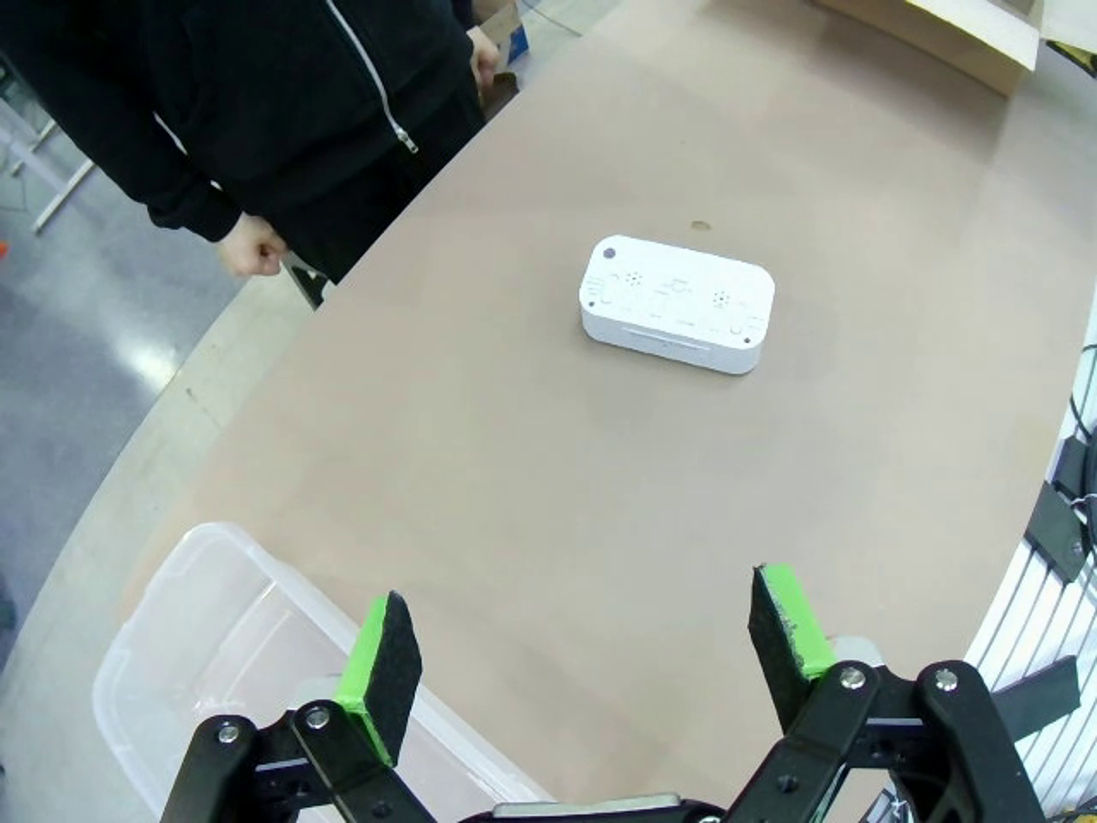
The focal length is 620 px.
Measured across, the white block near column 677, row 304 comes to 0.08 metres.
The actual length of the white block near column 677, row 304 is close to 0.14 metres.
